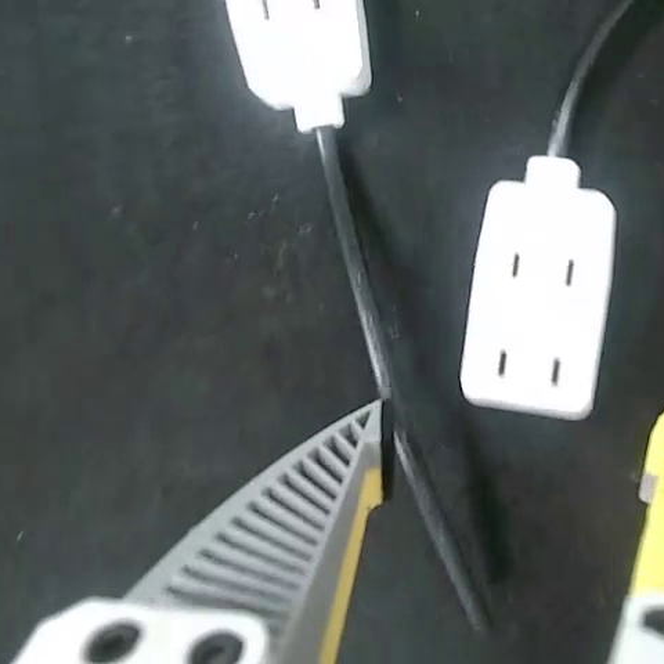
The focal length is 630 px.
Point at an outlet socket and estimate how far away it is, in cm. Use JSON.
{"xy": [536, 306], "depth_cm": 13.1}
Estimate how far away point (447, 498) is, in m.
0.154
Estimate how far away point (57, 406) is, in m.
0.158
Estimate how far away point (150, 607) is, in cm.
7.5
